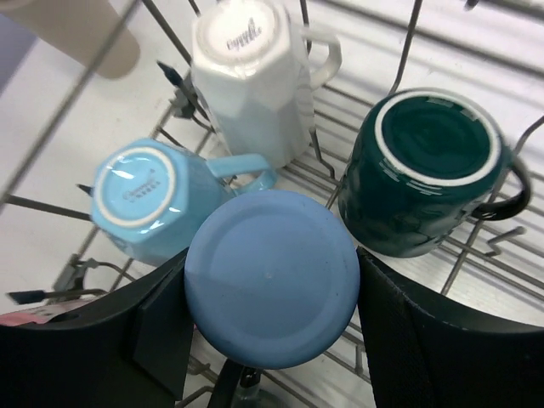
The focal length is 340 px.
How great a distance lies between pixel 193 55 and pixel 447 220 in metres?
0.173

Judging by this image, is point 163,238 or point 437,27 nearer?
point 163,238

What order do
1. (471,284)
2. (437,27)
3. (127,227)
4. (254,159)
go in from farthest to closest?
(437,27) > (471,284) > (254,159) > (127,227)

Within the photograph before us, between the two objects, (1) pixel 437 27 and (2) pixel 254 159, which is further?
(1) pixel 437 27

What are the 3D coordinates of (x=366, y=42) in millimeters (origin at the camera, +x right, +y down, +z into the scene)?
(88, -168, 333)

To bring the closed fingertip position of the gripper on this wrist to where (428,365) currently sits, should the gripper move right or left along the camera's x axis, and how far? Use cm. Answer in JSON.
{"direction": "right", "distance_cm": 3.4}

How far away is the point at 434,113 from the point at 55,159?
1.301 feet

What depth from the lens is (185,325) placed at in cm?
12.0

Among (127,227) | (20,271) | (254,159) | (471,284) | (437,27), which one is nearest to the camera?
(127,227)

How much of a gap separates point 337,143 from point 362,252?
0.662 feet

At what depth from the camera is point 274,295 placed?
112mm

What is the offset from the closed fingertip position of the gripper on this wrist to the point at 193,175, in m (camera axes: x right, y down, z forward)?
(-0.045, -0.036, 0.033)

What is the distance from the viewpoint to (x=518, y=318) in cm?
26.5

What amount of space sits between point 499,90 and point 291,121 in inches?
8.35

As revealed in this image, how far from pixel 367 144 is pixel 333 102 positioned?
6.05 inches

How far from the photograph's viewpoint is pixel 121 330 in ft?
0.238

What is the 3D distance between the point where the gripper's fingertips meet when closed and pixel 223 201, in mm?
70

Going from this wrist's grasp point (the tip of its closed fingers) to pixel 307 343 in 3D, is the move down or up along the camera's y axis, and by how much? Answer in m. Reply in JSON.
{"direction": "down", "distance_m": 0.025}

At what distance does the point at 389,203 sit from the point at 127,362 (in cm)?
15.8

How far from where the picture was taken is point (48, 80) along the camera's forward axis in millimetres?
407

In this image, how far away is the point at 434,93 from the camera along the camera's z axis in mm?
199

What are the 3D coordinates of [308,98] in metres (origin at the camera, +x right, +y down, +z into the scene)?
(0.019, -0.074, 0.221)

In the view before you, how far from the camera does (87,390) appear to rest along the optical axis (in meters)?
0.063

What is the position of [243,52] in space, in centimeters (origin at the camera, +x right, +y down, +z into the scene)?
(-1.9, -8.6, 18.2)

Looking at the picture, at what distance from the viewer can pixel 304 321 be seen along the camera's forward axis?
0.359ft

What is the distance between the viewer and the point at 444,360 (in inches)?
2.58

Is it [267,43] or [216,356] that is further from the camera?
[216,356]
